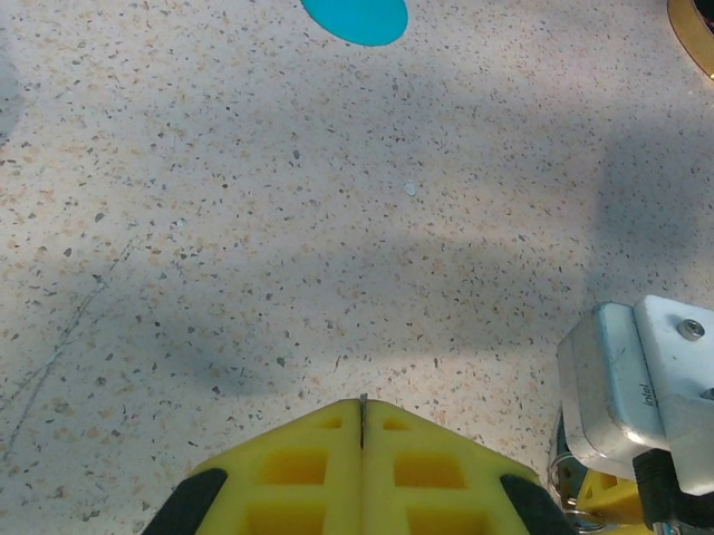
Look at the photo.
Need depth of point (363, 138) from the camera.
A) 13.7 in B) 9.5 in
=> B) 9.5 in
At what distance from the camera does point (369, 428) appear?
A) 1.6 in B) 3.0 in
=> B) 3.0 in
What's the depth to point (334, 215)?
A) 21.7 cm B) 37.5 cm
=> A) 21.7 cm
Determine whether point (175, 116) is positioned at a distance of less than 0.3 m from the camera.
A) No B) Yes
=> B) Yes
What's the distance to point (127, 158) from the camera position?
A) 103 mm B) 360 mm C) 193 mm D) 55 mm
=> C) 193 mm
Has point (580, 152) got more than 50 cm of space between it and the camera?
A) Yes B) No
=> B) No
